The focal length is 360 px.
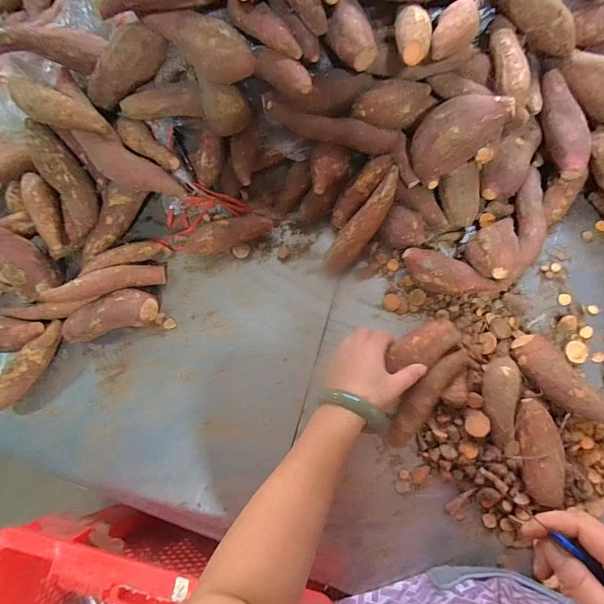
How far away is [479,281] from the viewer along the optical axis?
0.480 metres

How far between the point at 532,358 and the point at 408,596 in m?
0.307

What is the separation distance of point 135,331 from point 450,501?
49.9 centimetres

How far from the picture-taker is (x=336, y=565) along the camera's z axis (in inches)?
18.25

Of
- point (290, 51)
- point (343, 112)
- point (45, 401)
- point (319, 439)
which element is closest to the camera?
point (319, 439)

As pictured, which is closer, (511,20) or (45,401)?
(511,20)

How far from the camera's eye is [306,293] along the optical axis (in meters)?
0.548

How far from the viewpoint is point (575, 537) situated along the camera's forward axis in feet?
0.861

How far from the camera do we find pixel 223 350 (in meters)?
0.539

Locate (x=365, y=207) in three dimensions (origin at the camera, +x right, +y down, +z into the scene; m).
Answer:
(0.087, -0.130, 0.495)

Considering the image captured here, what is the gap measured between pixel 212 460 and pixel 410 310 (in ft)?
1.149

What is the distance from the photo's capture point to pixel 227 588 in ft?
0.966

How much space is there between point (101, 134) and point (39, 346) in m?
0.318

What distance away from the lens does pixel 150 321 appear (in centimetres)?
54.3

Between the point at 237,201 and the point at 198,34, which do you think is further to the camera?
the point at 237,201

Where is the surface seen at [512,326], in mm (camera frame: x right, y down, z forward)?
(289, 34, 496)

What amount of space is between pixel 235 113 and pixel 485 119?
32.4 cm

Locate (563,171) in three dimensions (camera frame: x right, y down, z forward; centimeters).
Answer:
(35.6, -17.7, 49.1)

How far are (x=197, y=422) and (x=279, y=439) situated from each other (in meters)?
0.120

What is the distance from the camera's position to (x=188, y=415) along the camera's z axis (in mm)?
522

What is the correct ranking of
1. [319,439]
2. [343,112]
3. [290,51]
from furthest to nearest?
[343,112], [290,51], [319,439]

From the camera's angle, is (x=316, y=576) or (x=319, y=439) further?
(x=316, y=576)

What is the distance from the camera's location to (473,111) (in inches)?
16.41
